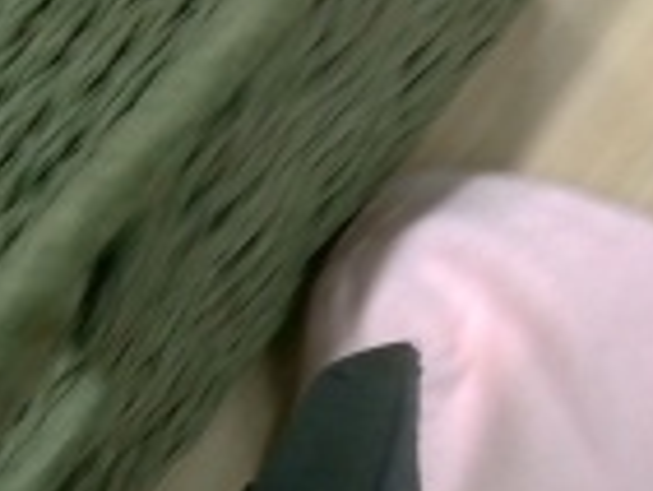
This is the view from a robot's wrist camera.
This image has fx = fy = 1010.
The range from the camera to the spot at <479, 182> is 24.3 cm.
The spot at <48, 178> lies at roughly 22.9 cm from the camera.
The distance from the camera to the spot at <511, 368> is 22.9 cm.
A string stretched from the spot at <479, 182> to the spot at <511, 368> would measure 4.6 cm.
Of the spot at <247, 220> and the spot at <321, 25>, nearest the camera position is the spot at <321, 25>.
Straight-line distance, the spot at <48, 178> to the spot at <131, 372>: 9.2 cm.
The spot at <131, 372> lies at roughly 14.9 cm from the camera.
